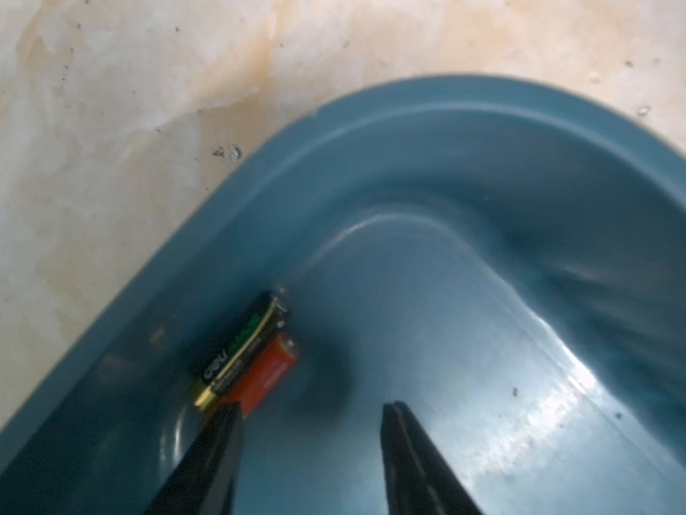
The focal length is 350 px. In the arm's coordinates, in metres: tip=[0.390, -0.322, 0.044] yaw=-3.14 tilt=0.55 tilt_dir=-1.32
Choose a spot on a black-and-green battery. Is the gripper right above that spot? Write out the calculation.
Black-and-green battery: at (268, 315)
Going straight down, the gripper lands at: (331, 385)
Offset right in the picture ≈ -0.019 m
Offset up in the picture ≈ 0.023 m
Picture right, in the arm's axes = (cos(yaw), sin(yaw)) = (cos(-3.14), sin(-3.14)) = (-1.000, -0.002)
Picture up, in the arm's axes = (-sin(yaw), cos(yaw)) = (0.002, -1.000)
Move = offset right · picture right + offset up · picture up = -0.019 · (-1.000, -0.002) + 0.023 · (0.002, -1.000) = (0.019, -0.023) m
New position = tip + move = (0.390, -0.322) + (0.019, -0.023) = (0.409, -0.345) m
Length of the move = √(0.019² + (-0.023)²) = 0.030 m
Lined up (within 0.02 m)? 0.030 ≥ 0.02, so no
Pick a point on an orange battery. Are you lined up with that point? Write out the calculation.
Orange battery: at (279, 356)
Going straight down, the gripper lands at: (331, 385)
Offset right in the picture ≈ -0.016 m
Offset up in the picture ≈ 0.011 m
Picture right, in the arm's axes = (cos(yaw), sin(yaw)) = (cos(-3.14), sin(-3.14)) = (-1.000, -0.002)
Picture up, in the arm's axes = (-sin(yaw), cos(yaw)) = (0.002, -1.000)
Move = offset right · picture right + offset up · picture up = -0.016 · (-1.000, -0.002) + 0.011 · (0.002, -1.000) = (0.016, -0.011) m
New position = tip + move = (0.390, -0.322) + (0.016, -0.011) = (0.406, -0.333) m
Length of the move = √(0.016² + (-0.011)²) = 0.019 m
Lined up (within 0.02 m)? 0.019 < 0.02, so yes
